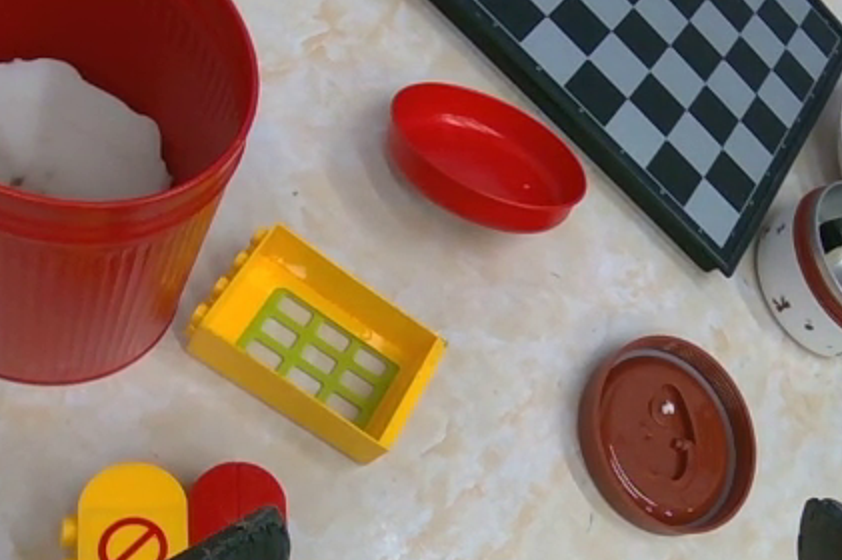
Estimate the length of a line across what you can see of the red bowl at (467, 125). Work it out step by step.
Physical size ≈ 11.0 cm
Opposite edges: (392, 114), (575, 205)
Size in the image = √((575 − 392)² + (205 − 114)²) = 204 px
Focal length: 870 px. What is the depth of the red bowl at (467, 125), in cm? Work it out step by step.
Distance from the camera = focal length × physical size / size in the image = 870 × 11.0 / 204 = 46.9 cm
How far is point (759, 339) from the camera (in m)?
0.581
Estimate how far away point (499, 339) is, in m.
0.473
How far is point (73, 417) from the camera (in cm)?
35.2
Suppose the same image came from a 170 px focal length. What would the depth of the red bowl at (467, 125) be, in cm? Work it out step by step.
Distance from the camera = focal length × physical size / size in the image = 170 × 11.0 / 204 = 9.2 cm
